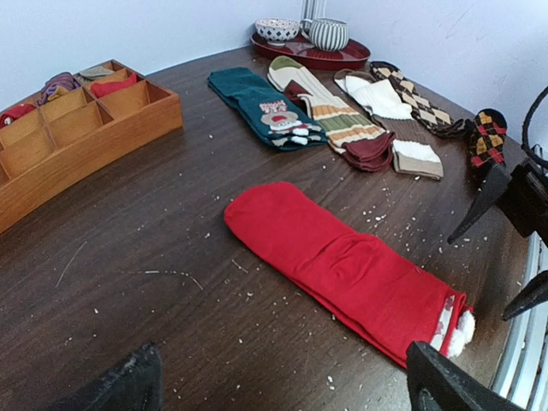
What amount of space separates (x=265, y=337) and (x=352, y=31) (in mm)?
824

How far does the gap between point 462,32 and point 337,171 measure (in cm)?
54.4

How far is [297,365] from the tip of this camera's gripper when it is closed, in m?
0.11

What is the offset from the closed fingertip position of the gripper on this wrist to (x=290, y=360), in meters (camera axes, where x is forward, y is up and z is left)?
(0.097, -0.054, -0.005)

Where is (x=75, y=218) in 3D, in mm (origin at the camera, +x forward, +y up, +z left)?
(255, -6, 221)

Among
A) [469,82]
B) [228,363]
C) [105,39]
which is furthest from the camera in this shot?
[469,82]

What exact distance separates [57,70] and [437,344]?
2.183 feet

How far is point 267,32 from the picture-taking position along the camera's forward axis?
0.60m

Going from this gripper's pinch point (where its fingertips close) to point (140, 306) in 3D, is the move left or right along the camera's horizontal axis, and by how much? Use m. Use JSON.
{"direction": "left", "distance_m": 0.115}

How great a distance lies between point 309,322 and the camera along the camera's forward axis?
0.21m

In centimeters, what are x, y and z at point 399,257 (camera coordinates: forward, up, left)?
(24.7, -4.0, -10.8)

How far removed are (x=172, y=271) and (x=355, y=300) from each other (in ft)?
0.50

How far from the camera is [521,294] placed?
19.2 centimetres

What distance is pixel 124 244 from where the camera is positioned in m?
0.24

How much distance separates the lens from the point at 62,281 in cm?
20.7

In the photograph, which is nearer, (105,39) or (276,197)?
(276,197)

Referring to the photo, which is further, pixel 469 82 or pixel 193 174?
pixel 469 82

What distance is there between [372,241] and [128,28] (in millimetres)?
571

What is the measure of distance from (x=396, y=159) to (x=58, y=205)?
0.42 m

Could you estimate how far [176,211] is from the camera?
274 mm

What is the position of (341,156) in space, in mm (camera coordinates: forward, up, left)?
(354, 72, -75)

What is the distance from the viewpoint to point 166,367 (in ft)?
0.58

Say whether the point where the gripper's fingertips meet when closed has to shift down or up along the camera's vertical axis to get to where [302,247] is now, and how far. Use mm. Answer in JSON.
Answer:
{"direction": "up", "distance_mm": 23}

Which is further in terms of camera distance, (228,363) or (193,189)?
(193,189)

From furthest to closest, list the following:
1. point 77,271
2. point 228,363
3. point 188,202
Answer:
point 188,202, point 77,271, point 228,363

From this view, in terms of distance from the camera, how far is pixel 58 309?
19.0cm

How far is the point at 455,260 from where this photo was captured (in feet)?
0.85
